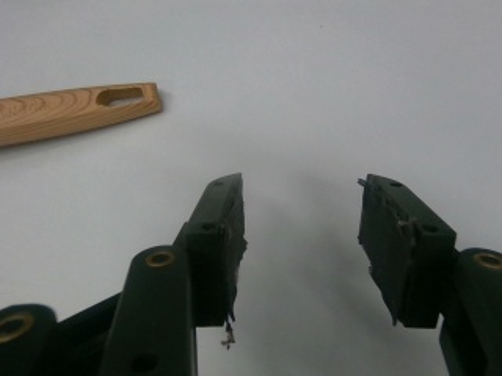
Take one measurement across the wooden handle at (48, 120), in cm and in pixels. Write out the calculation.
True size ≈ 2.2 cm
Endpoints: (44, 93), (51, 138)
Size in pixels = sqrt((51 - 44)^2 + (138 - 93)^2) = 46 px
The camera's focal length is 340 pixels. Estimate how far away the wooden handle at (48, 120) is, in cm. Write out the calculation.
Depth = focal length * true size / size in pixels = 340 * 2.2 / 46 = 16.3 cm
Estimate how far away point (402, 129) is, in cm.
17.9
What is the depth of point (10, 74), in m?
0.204
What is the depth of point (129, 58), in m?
0.207
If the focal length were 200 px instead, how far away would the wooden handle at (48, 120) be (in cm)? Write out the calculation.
Depth = focal length * true size / size in pixels = 200 * 2.2 / 46 = 9.6 cm
